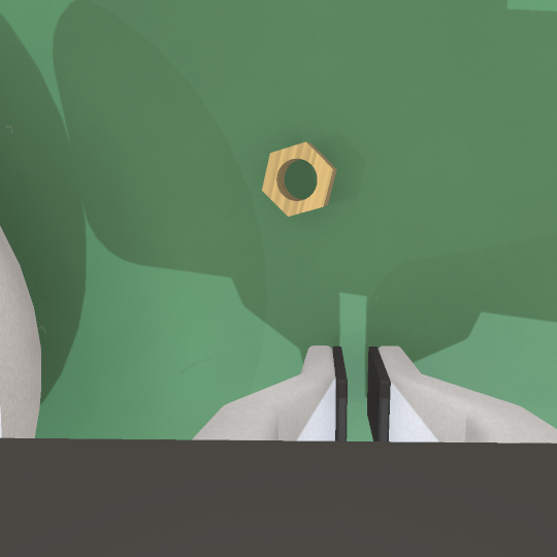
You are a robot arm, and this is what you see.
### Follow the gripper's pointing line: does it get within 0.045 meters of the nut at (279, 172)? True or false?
False.

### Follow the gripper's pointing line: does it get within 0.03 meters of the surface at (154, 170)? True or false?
False.

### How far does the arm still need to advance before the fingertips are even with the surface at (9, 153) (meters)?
Close to 0.021 meters.

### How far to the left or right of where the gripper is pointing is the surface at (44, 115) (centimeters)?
About 8.8 centimeters to the left.

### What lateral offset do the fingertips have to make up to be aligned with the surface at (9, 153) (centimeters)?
For the surface at (9, 153): 10.1 centimeters to the left.

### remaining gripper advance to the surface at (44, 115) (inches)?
It's 0.7 inches.

